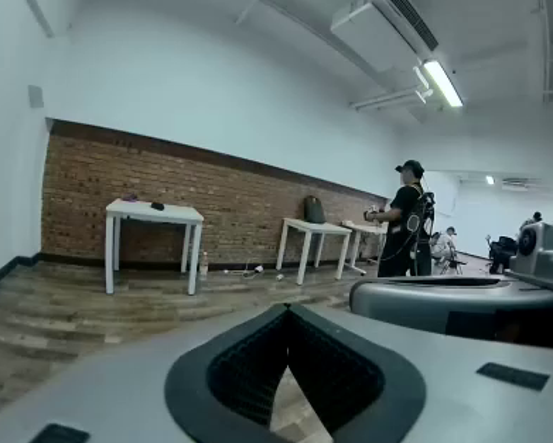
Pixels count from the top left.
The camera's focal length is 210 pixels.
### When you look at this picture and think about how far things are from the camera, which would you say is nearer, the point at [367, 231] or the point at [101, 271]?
point at [101, 271]

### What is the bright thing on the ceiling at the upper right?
A long light fixture

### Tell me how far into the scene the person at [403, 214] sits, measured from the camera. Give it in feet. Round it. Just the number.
6

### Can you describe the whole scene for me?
This is a large room with a wood-look floor, pale walls and a stretch of exposed brick, with several white tables standing along it. Someone in dark clothes and a cap stands toward the right wearing equipment on their back, and more people and equipment are visible farther back. Grey robot or gripper parts fill the foreground.

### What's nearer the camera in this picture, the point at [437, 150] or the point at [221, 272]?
point at [221, 272]

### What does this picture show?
A wide-angle view from a robot or gripper camera of a room with white tables by a brick wall and a person in a black cap wearing gear on their back.

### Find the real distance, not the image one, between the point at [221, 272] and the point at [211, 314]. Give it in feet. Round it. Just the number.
3

